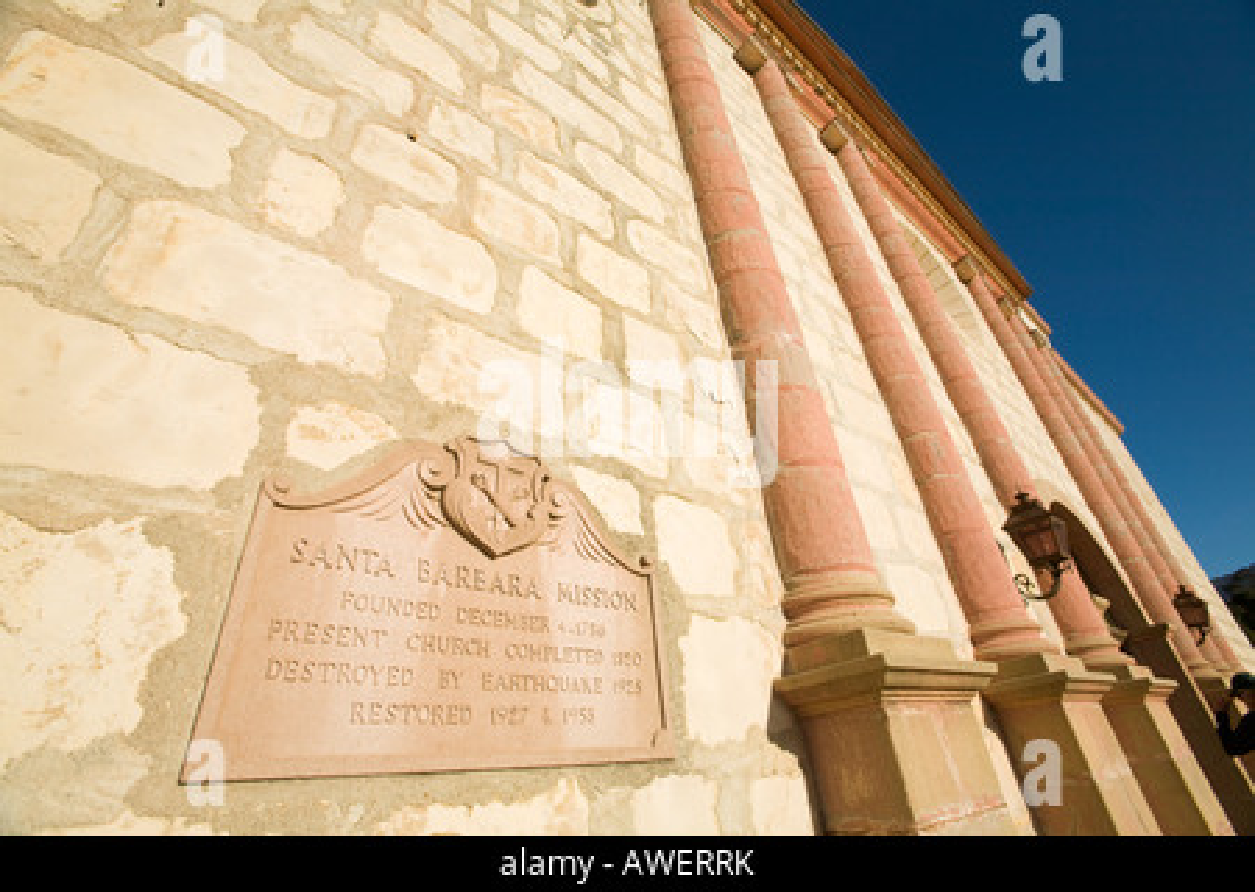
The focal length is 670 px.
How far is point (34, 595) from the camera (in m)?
2.015
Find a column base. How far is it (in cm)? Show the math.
Position in the image: (899, 737)
Endpoints: (807, 645), (994, 834)
Apparent size = √((994 − 807)² + (834 − 645)²) = 266 px
Actual size ≈ 133.6 cm
Depth = focal length × actual size ÷ apparent size = 670 × 133.6 ÷ 266 = 336.5 cm
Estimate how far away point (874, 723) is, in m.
3.320
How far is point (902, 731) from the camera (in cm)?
329.5
